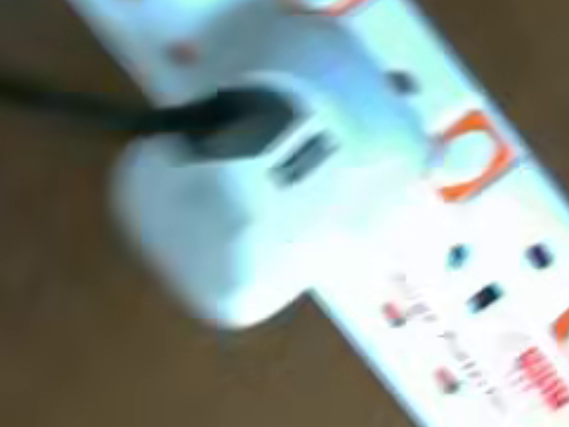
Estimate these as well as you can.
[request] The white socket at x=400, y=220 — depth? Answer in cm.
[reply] Maybe 19.3 centimeters.
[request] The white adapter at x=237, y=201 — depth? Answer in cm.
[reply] Maybe 17.6 centimeters.
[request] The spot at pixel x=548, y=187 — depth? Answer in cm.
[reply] Maybe 18.9 centimeters.
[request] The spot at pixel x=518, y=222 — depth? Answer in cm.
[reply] Maybe 18.8 centimeters.
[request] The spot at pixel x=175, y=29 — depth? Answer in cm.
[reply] Maybe 21.1 centimeters.
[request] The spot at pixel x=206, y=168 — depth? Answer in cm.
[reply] Maybe 17.7 centimeters.
